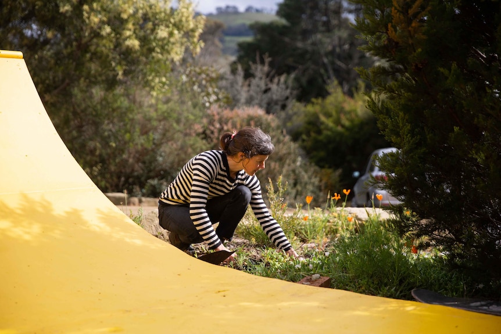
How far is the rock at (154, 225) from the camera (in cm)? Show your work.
Endpoints: (152, 209), (166, 241)
True size ≈ 36.1 cm
Size in the image = √((166 - 152)² + (241 - 209)²) = 35 px
Focal length ≈ 550 px
Depth = focal length · true size / size in the image = 550 · 36.1 / 35 = 567.3 cm
